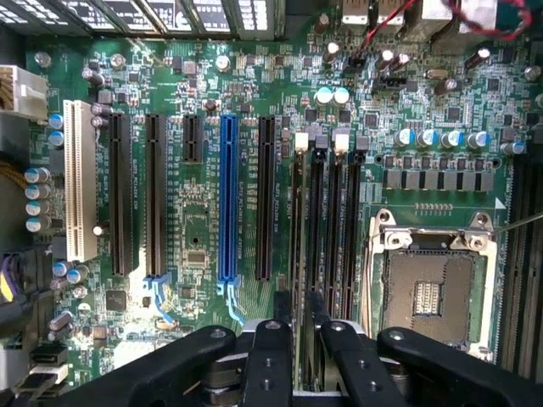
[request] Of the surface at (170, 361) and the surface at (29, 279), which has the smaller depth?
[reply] surface at (170, 361)
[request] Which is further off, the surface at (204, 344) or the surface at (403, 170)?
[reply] surface at (403, 170)
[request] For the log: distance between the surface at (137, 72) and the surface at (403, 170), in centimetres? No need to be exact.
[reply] 16
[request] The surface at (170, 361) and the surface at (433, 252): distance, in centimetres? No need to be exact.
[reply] 16
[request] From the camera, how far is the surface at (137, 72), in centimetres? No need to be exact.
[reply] 18
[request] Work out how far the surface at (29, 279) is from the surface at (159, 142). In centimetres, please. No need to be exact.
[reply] 10
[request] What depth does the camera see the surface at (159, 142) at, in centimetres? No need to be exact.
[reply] 18
